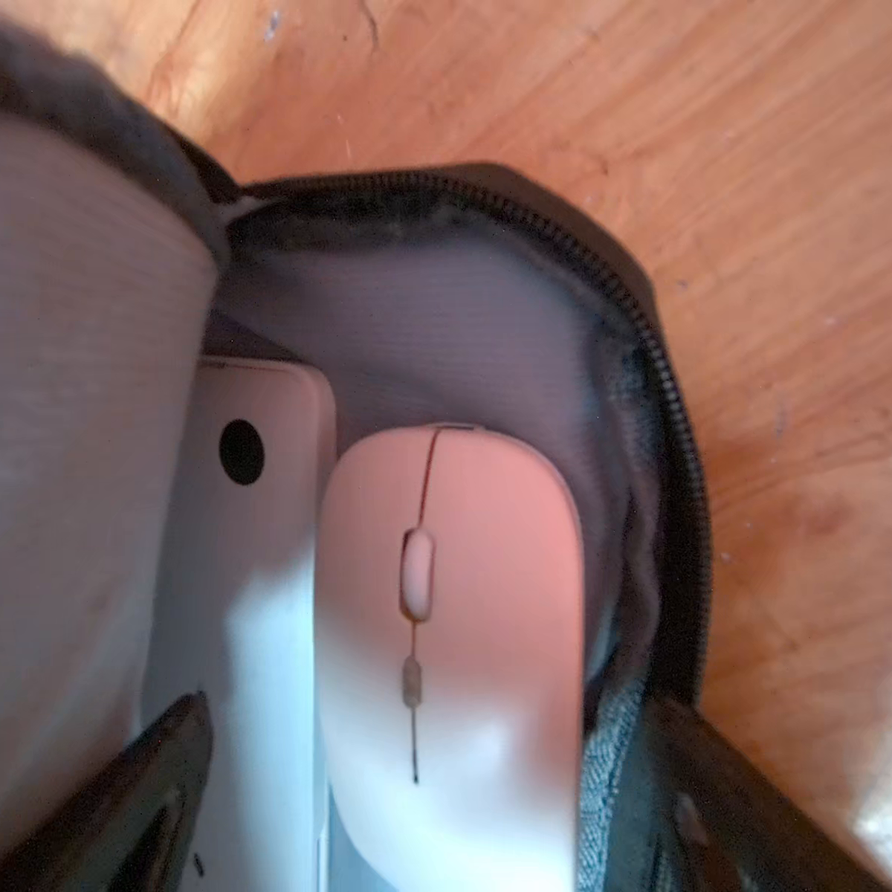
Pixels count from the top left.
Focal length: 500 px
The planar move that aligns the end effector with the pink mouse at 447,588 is 0.2 centimetres right and 1.4 centimetres up.
